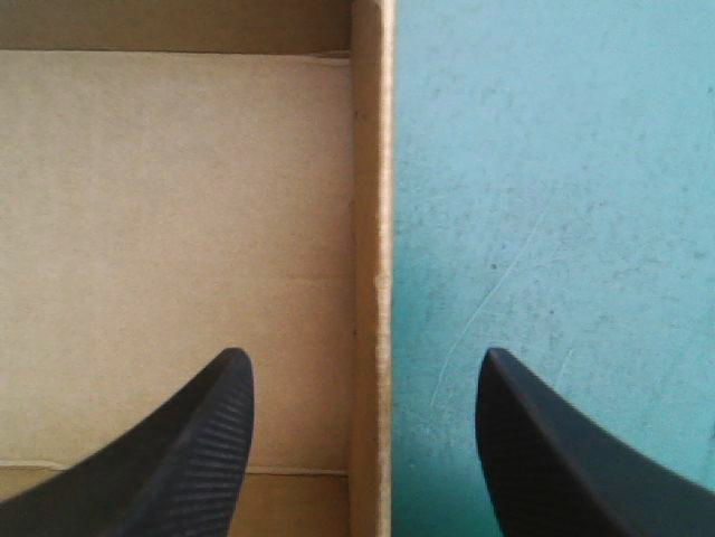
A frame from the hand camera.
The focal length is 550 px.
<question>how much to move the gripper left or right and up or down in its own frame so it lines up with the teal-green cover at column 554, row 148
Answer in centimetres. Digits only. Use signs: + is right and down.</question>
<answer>(8.2, -2.8)</answer>
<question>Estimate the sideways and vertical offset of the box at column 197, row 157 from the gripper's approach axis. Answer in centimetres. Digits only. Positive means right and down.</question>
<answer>(-6.8, -2.5)</answer>
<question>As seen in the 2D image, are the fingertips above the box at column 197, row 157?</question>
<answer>no</answer>
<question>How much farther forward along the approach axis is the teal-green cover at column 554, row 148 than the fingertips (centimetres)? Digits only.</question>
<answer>12.9</answer>
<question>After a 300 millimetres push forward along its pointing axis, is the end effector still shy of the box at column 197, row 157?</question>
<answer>no</answer>
